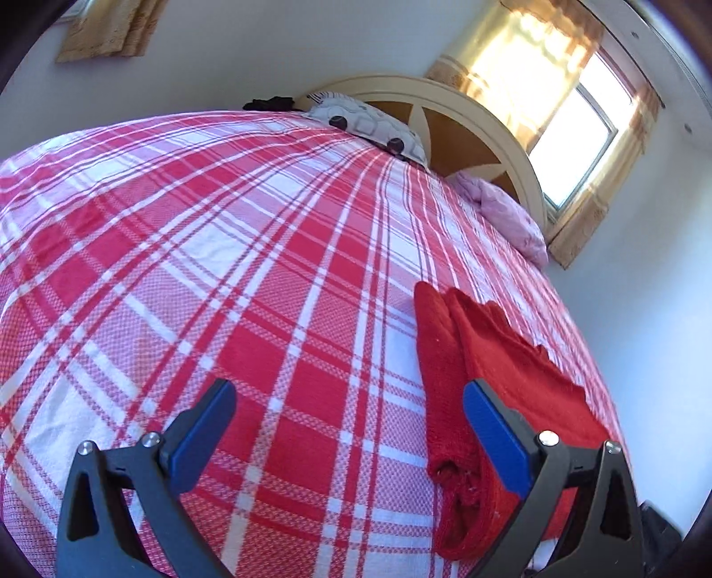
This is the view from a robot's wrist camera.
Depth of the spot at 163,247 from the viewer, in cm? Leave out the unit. 15.5
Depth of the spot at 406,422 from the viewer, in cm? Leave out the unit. 15.9
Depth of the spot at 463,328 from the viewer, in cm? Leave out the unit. 21.4
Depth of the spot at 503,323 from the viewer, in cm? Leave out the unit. 31.2
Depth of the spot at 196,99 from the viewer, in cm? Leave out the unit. 103.4
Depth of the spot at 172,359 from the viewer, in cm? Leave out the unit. 11.3
